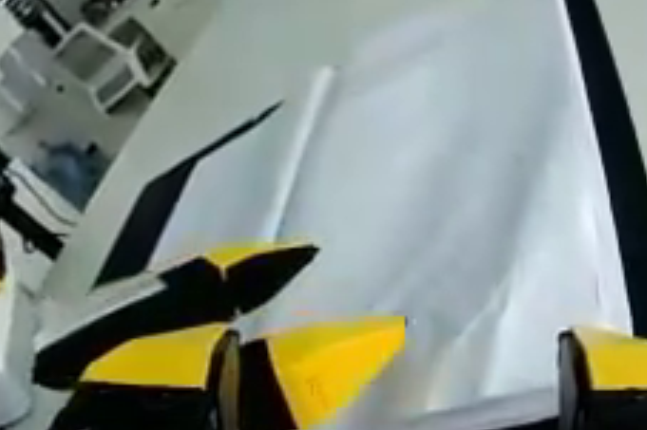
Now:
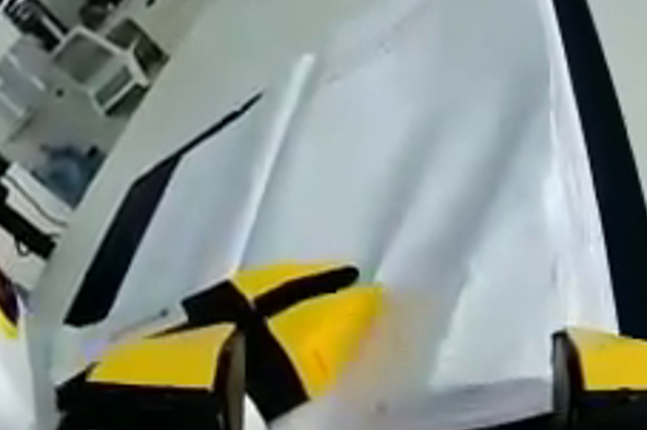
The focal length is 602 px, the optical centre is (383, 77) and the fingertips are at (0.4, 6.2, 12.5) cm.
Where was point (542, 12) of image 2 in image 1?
[562, 37]
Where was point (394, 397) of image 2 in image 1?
[407, 401]
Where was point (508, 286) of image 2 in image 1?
[528, 299]
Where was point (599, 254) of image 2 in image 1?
[616, 267]
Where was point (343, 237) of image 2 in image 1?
[365, 248]
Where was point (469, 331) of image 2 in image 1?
[488, 342]
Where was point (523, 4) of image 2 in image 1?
[542, 29]
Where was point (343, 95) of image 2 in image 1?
[364, 110]
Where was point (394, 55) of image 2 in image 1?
[416, 74]
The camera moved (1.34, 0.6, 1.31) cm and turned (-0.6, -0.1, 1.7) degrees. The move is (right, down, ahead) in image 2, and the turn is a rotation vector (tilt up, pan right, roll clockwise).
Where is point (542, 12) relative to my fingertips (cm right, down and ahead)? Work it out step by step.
Same point in image 1: (562, 37)
Lens distortion: small
With the camera's turn undone = (562, 37) rotated by (0.6, 0.1, -1.7) degrees = (562, 25)
Shift in x = 562 − 542 = 20 px
Pixels from centre = 562 − 383 = 179 px
Depth = (focal length × move right − pixels from centre × move ahead) / shift = (602 × 1.34 − 179 × 1.31) / 20 = (806.68 − 234.49) / 20 = 572.19 / 20 = 28.6 cm
Right of the camera ≈ 7.8 cm
Down from the camera ≈ -3.2 cm
Offset = (right, down, depth) − fingertips = (7.8, -3.2, 28.6) − (0.4, 6.2, 12.5) = (7.4, -9.4, 16.1) cm
Would the fingertips close on that exact spot? no
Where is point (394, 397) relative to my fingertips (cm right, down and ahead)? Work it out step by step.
Same point in image 1: (407, 401)
Lens distortion: too large to triangulate
Estimated depth ≈ 16.9 cm
Right of the camera ≈ 0.3 cm
Down from the camera ≈ 10.0 cm
Offset = (right, down, depth) − fingertips = (0.3, 10.0, 16.9) − (0.4, 6.2, 12.5) = (-0.1, 3.8, 4.4) cm
Would the fingertips close on that exact spot? no
